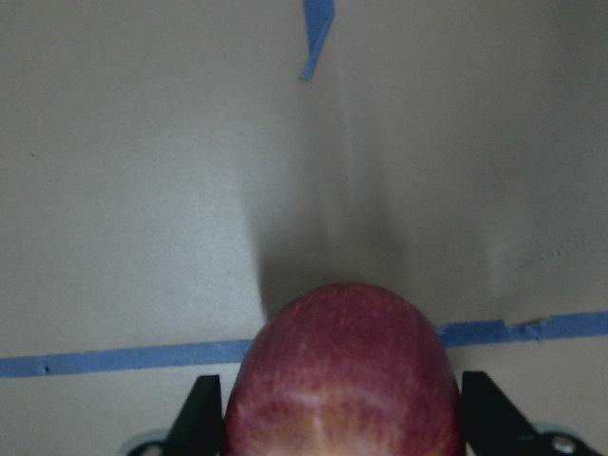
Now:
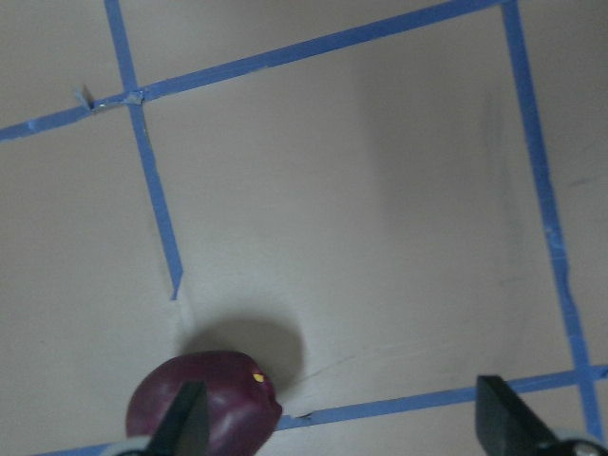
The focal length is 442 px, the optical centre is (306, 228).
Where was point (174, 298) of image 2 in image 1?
[308, 77]
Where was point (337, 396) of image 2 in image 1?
out of view
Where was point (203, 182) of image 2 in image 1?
out of view
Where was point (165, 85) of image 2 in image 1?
out of view
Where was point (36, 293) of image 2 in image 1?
[19, 55]
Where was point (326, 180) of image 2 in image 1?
out of view
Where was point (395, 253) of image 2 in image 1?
out of view
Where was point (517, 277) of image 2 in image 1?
out of view
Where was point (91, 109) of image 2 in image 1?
out of view
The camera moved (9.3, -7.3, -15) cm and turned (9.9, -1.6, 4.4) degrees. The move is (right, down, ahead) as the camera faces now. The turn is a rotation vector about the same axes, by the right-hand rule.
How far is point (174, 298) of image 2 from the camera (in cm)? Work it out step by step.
Same point in image 1: (308, 77)
Lens distortion: small
Without the rotation = (308, 77) rotated by (-9.9, 1.6, -4.4) degrees = (312, 158)
Disparity in y = 158 - 298 = -140 px
Pixels from centre = 158 - 228 = -70 px
Depth = (focal length · move down - pixels from centre · move ahead) / disparity = (442 · (-7.3) - (-70) · (-15)) / (-140) = (-3226.6 - 1050) / (-140) = -4276.6 / (-140) = 30.5 cm
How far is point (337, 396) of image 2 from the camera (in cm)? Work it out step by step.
Same point in image 1: out of view, so can't triangulate
Depth by eye ≈ 29.6 cm
